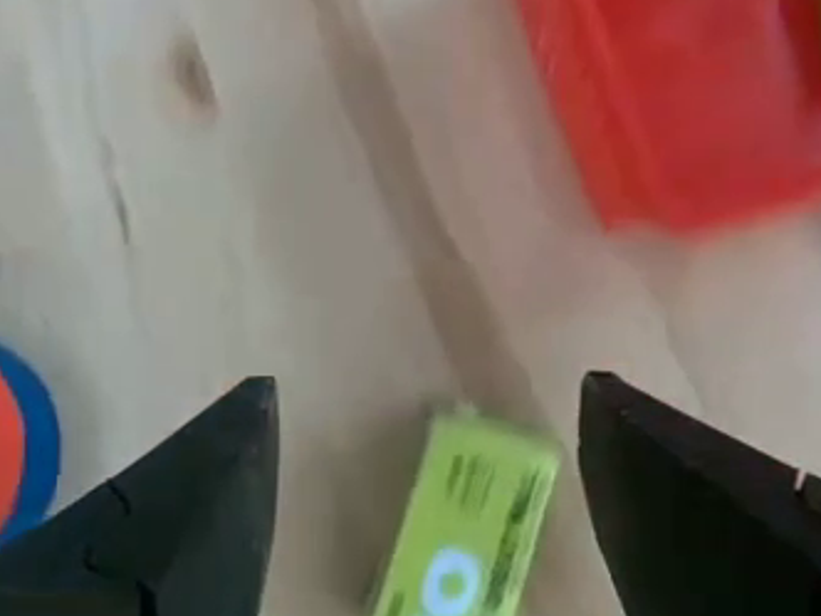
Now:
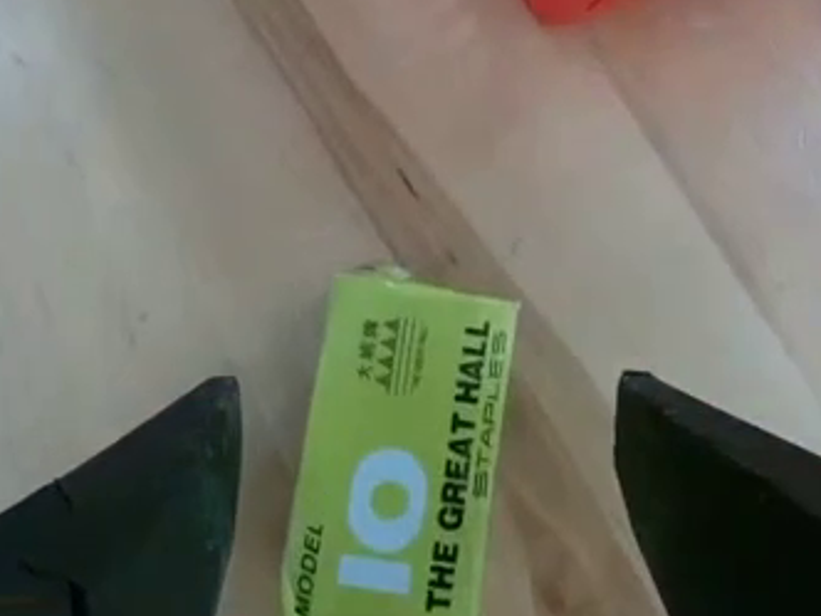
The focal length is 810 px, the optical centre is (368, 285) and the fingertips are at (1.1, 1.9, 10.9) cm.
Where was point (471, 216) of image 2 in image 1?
[527, 368]
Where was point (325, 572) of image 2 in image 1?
out of view
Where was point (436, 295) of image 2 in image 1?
[504, 443]
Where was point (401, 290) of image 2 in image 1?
[481, 437]
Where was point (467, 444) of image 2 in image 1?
[510, 556]
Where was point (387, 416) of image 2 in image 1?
[459, 527]
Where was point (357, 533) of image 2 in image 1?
[426, 604]
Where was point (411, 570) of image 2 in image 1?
out of view
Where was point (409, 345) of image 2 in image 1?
[482, 479]
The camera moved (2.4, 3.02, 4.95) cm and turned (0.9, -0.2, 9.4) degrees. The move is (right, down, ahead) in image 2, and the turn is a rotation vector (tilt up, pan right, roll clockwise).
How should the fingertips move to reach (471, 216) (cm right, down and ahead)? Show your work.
Match in image 1: (527, 368)
Lens distortion: small
Corrected for the turn = (527, 368) rotated by (-0.9, 0.2, -9.4) degrees = (543, 353)
Disparity in y = 353 - 216 = 137 px
Pixels from centre = 353 - 285 = 68 px
Depth = (focal length * move down - pixels from centre * move ahead) / disparity = (810 * 3.02 - 68 * 4.95) / 137 = (2446.2 - 336.6) / 137 = 2109.6 / 137 = 15.4 cm
Right of the camera = (x - centre x) * depth / focal length = (471 - 368) * 15.4 / 810 = 2.0 cm
Down from the camera = (y - centre y) * depth / focal length = (216 - 285) * 15.4 / 810 = -1.3 cm
Offset = (right, down, depth) - fingertips = (2.0, -1.3, 15.4) - (1.1, 1.9, 10.9) = (0.9, -3.2, 4.5) cm
If I closed now, would that point be between the fingertips? no
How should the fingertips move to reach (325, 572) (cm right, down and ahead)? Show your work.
Match in image 1: out of view, so can't triangulate
Depth ~ 11.6 cm
Right of the camera = (x - centre x) * depth / focal length = (325 - 368) * 11.6 / 810 = -0.6 cm
Down from the camera = (y - centre y) * depth / focal length = (572 - 285) * 11.6 / 810 = 4.1 cm
Offset = (right, down, depth) - fingertips = (-0.6, 4.1, 11.6) - (1.1, 1.9, 10.9) = (-1.7, 2.2, 0.7) cm
If I closed now, would that point be between the fingertips? no
